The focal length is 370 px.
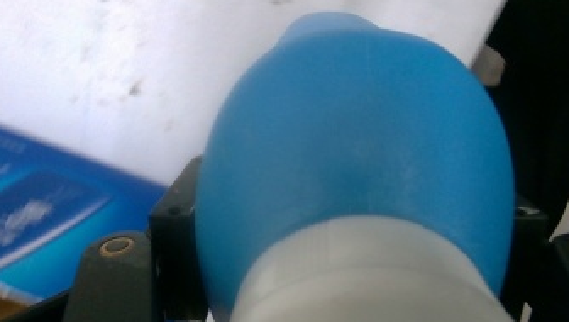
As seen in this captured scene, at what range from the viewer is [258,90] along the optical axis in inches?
3.04

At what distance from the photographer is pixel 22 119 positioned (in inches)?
13.57

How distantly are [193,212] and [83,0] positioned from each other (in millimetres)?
298

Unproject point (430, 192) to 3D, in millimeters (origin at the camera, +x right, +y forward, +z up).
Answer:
(27, 67, -6)

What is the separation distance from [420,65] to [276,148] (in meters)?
0.034

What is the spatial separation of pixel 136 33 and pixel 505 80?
1.386ft

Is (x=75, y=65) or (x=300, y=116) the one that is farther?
(x=75, y=65)

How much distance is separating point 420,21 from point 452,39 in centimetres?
3.0

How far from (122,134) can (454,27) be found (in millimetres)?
296

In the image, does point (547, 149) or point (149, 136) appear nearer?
point (149, 136)

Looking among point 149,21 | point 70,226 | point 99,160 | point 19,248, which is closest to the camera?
point 19,248

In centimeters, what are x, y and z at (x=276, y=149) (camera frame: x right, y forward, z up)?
(-0.1, 7.2, 0.2)

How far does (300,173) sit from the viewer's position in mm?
69

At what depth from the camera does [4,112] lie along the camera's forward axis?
0.344 meters

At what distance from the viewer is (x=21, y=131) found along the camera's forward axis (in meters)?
0.349

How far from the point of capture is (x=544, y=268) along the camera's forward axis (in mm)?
75

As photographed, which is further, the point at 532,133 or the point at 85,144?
the point at 532,133

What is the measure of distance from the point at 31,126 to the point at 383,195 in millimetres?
380

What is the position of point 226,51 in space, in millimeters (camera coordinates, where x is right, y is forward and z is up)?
(-48, 304, 90)

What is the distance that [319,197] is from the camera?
67 mm

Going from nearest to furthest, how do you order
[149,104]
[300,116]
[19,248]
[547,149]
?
[300,116] < [19,248] < [149,104] < [547,149]

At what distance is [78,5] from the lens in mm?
303

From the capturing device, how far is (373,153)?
0.223 feet
